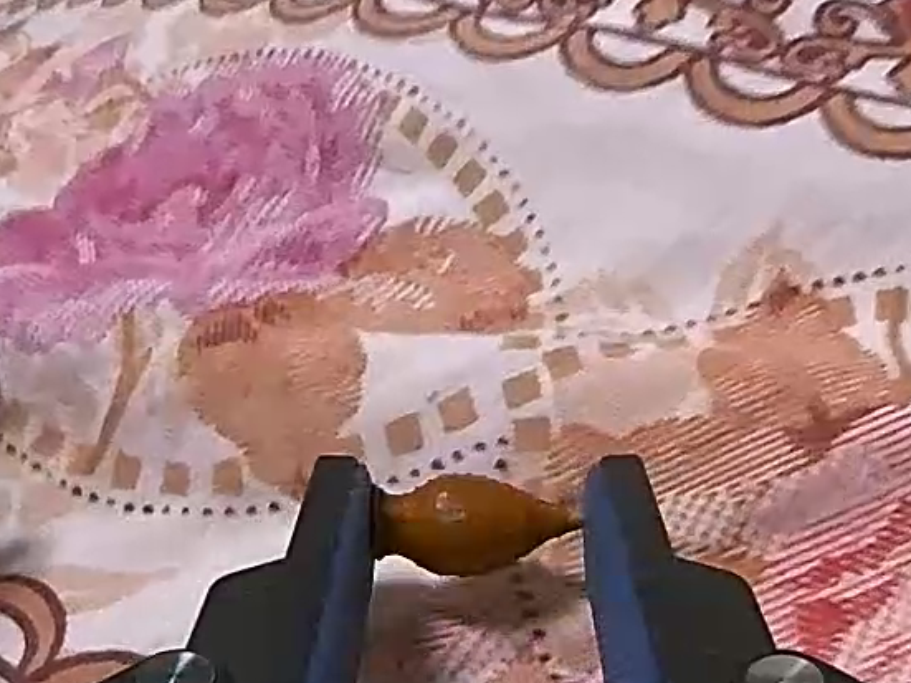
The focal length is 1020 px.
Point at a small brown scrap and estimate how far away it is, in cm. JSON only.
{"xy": [470, 523], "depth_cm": 11.5}
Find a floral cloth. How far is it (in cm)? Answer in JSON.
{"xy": [888, 181], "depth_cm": 14.8}
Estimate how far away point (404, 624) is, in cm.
11.9
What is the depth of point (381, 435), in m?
0.14
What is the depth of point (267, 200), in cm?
18.4
